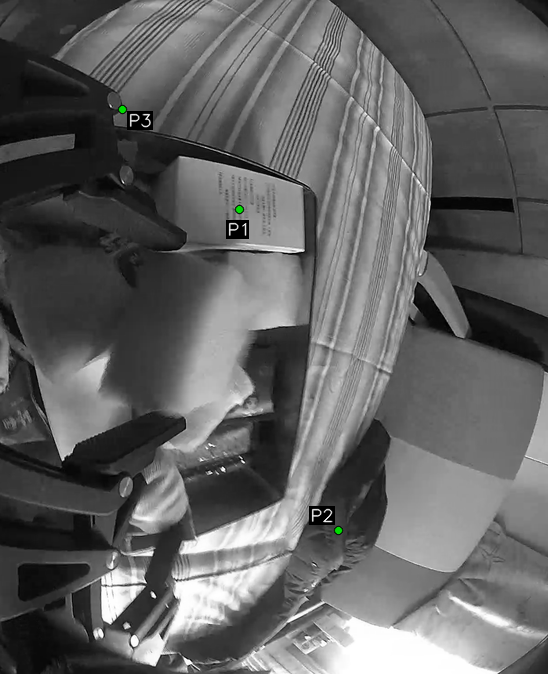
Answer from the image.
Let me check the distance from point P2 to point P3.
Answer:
About 525 mm.
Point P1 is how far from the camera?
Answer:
Roughly 152 mm.
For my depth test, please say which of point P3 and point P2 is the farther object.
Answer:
Point P2 is further away.
